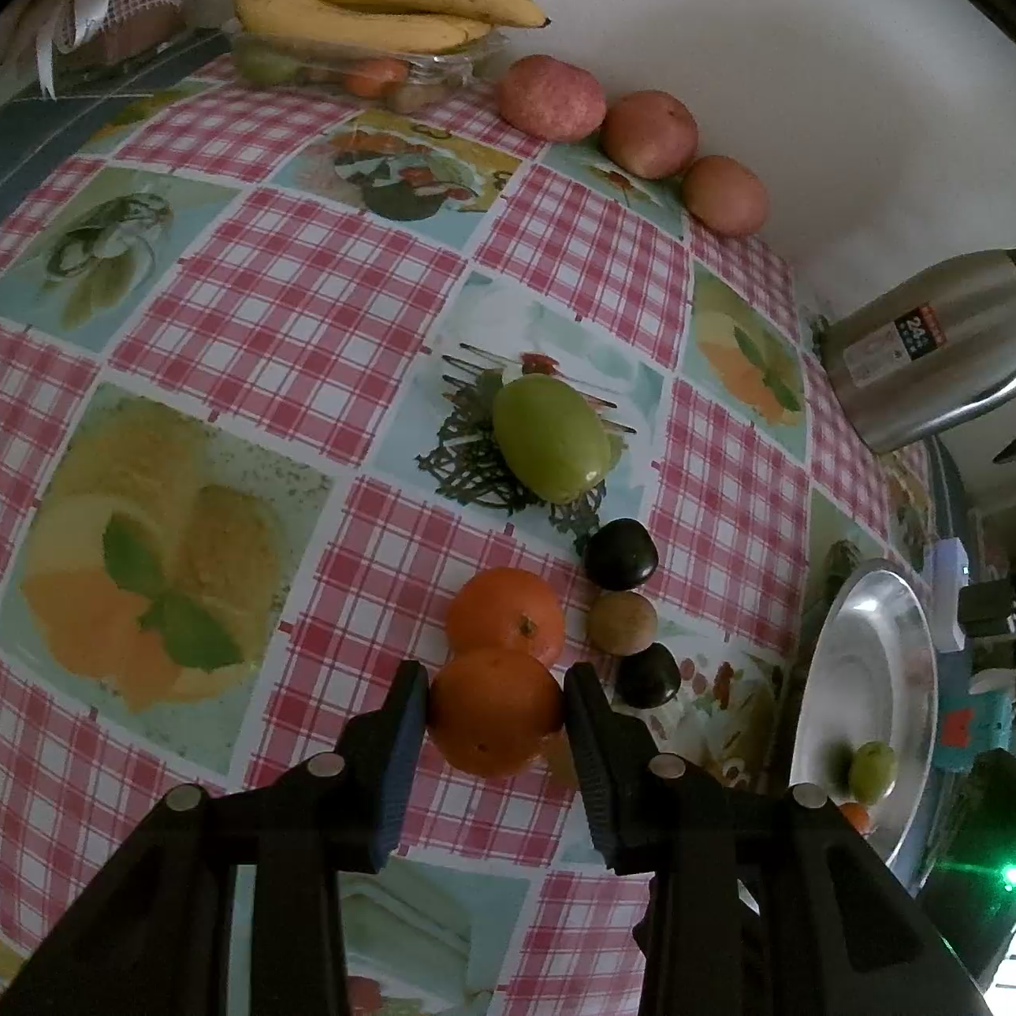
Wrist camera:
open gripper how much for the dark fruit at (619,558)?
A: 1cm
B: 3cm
B
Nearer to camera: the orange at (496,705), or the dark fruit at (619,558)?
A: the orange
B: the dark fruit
A
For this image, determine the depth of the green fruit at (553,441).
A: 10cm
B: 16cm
B
